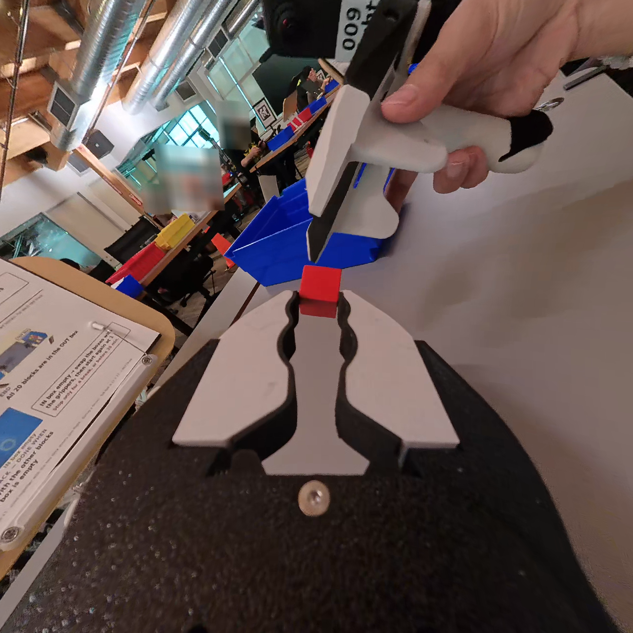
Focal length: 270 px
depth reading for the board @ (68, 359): 33 cm
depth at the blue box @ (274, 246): 44 cm
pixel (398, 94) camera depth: 12 cm
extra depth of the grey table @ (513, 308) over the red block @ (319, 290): 9 cm
